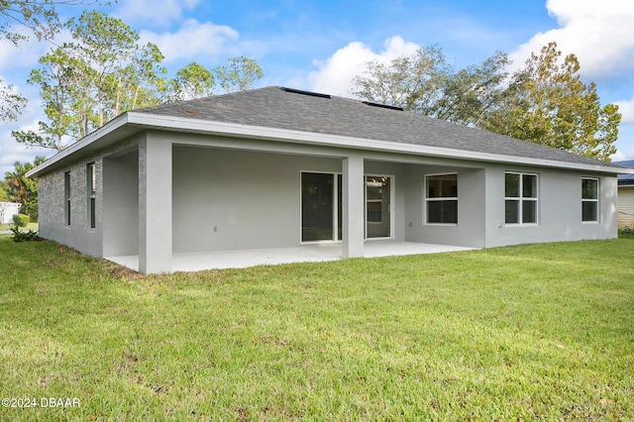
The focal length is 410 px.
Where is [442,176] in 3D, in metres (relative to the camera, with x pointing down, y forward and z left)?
(-1.00, 12.08, -3.65)

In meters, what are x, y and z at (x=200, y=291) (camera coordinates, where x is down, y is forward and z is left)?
(1.10, 5.65, 1.59)

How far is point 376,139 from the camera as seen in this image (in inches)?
351

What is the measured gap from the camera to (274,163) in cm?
1084

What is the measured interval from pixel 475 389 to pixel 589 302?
3.17 meters

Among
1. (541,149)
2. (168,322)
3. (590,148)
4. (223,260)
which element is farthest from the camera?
(590,148)

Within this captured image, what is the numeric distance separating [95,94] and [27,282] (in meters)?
23.5

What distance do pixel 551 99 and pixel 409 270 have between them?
2024cm

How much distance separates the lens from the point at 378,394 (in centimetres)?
267

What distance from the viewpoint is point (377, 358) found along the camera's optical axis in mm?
3260

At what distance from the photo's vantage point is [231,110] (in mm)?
8117

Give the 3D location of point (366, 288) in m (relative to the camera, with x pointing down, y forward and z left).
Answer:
(1.10, 5.86, -0.69)

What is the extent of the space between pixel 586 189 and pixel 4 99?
17.6m

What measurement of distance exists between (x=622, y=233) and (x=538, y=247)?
8318 millimetres

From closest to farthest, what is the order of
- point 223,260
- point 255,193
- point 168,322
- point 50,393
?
point 50,393 < point 168,322 < point 223,260 < point 255,193

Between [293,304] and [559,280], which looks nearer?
[293,304]

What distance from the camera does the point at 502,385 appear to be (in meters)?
2.78

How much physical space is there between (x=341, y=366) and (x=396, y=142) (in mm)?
6807

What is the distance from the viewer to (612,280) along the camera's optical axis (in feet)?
20.8

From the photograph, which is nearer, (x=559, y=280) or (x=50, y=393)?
(x=50, y=393)

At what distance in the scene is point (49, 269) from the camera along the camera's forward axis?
7547 mm

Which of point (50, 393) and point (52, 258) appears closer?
point (50, 393)

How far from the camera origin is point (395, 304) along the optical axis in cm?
490
